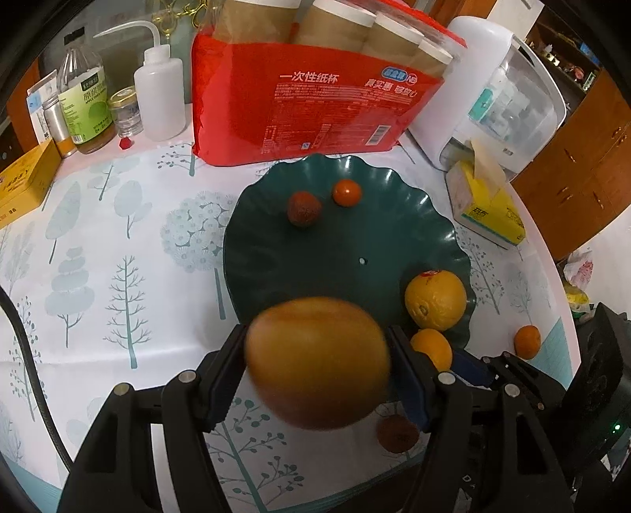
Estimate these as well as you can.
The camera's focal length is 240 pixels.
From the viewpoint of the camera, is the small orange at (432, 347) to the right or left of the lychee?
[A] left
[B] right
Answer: [B]
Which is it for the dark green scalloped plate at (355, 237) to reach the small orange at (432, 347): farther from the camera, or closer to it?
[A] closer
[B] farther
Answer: [A]
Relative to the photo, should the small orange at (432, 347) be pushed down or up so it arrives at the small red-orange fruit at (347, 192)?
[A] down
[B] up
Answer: [B]
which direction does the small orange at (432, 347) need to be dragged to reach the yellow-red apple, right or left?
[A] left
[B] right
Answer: [A]
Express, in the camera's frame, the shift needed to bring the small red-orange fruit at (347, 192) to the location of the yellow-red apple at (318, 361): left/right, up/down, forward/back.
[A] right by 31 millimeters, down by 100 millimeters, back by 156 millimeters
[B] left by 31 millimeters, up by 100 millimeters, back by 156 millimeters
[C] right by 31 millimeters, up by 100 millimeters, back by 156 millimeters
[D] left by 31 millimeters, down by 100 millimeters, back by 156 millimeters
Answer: [D]
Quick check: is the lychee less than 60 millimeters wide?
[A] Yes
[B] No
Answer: [A]
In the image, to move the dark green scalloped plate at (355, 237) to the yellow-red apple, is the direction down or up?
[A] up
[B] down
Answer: [B]
